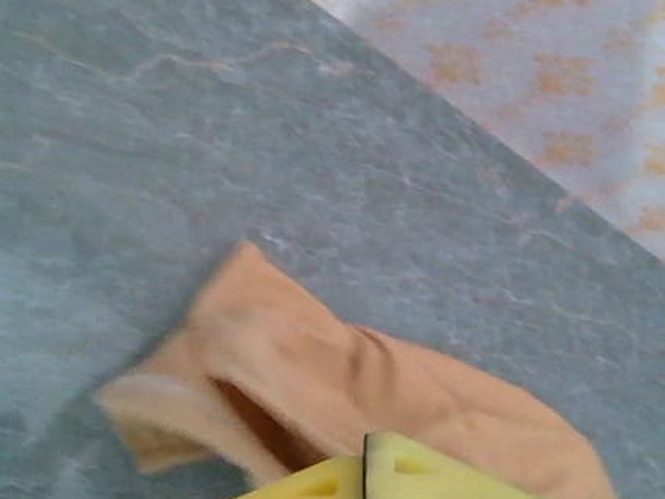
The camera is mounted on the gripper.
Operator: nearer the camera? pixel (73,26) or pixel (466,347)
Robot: pixel (73,26)
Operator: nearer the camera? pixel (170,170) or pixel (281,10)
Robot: pixel (170,170)
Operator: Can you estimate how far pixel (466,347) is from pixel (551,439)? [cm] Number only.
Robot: 10.2
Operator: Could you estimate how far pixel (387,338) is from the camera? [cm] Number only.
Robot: 47.1
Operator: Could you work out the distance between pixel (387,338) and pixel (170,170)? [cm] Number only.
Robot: 20.0
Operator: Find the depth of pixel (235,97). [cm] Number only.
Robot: 48.2
